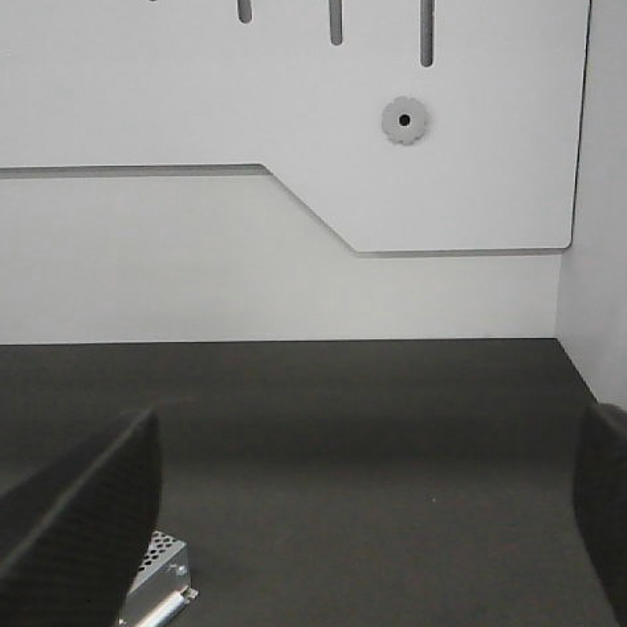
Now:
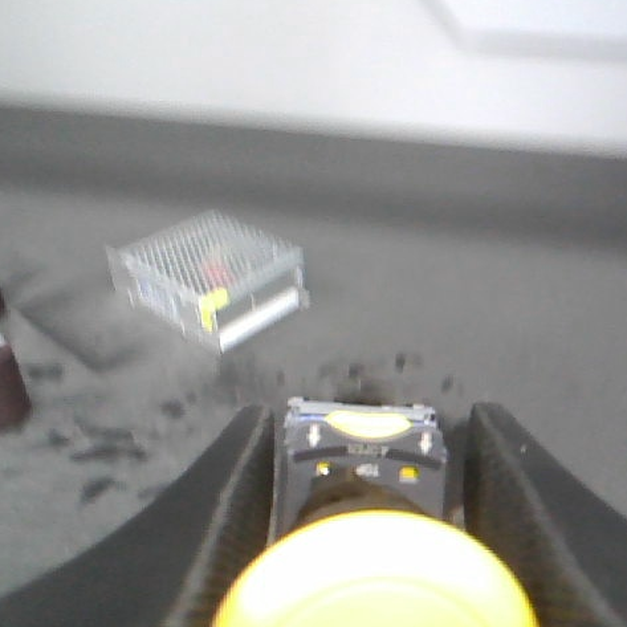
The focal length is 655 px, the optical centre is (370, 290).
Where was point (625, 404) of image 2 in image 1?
out of view
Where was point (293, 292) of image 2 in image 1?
[178, 587]
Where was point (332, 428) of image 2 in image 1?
moved
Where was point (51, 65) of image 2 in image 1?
out of view
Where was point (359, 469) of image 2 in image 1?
moved
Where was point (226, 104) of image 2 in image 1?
[115, 326]
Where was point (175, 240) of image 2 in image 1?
hidden
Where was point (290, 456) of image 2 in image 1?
moved
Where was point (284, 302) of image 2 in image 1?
[166, 605]
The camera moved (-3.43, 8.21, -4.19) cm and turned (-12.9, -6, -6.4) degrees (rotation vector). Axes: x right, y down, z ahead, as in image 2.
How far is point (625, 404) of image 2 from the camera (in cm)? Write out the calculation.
Same point in image 1: out of view, so can't triangulate
Depth ≈ 45.0 cm
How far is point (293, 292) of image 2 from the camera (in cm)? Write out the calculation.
Same point in image 1: (178, 587)
Lens distortion: small
Without the rotation = (178, 587) rotated by (12.9, 6, 6.4) degrees = (240, 401)
Disparity in y = 401 - 292 = 109 px
Pixels from centre = 401 - 290 = 111 px
Depth = (focal length · move down - pixels from centre · move ahead) / disparity = (655 · 8.21 - 111 · (-4.19)) / 109 = (5377.55 - (-465.09)) / 109 = 5842.64 / 109 = 53.6 cm
